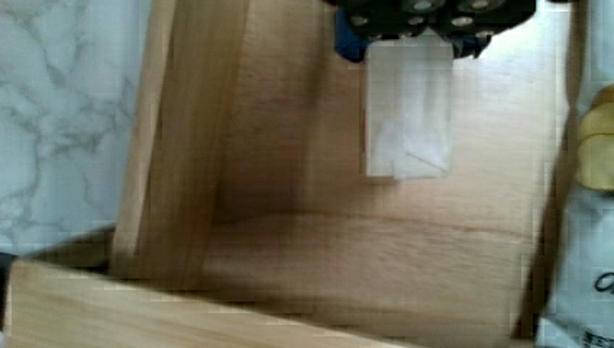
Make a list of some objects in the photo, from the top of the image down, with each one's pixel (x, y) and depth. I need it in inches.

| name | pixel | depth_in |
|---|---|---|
| wooden drawer | [245, 184] | 9.2 |
| white plastic bag | [579, 312] | 7.8 |

